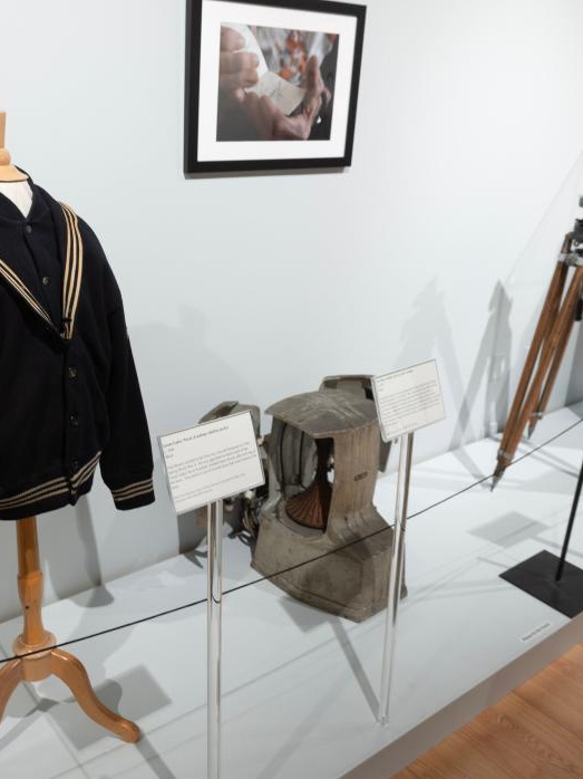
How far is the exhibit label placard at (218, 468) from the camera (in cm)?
145.9
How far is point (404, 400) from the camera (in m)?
1.829
